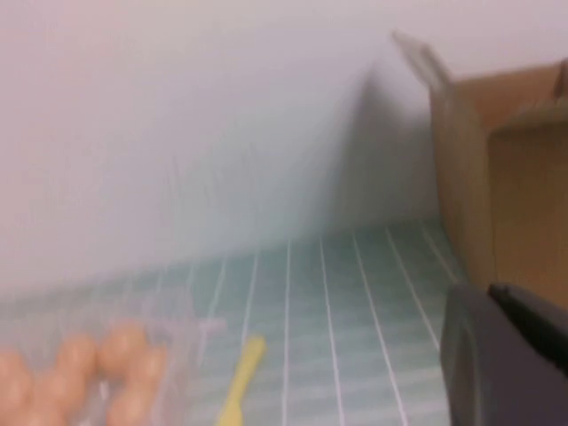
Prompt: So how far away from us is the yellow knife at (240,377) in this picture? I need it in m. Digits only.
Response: 0.476

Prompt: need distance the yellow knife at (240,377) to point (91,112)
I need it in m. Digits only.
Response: 0.366

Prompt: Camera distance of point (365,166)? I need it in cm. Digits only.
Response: 67.4

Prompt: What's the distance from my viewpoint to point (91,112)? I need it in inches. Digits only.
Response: 25.2

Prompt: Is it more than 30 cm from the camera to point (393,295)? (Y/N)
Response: Y

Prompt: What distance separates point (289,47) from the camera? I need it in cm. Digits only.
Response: 61.3

